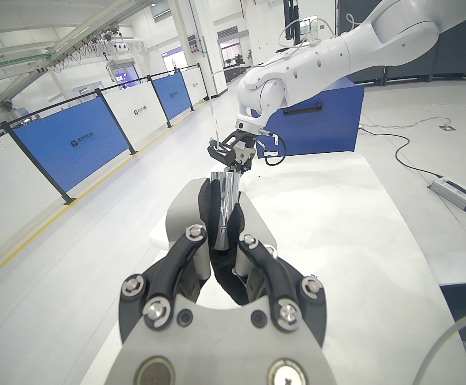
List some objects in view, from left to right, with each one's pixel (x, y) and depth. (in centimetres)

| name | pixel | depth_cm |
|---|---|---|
| blue barrier panel | [71, 144] | 244.2 |
| white barrier panel | [137, 109] | 350.9 |
| blue barrier panel | [172, 91] | 441.2 |
| white barrier panel | [192, 77] | 523.4 |
| blue barrier panel | [328, 121] | 66.0 |

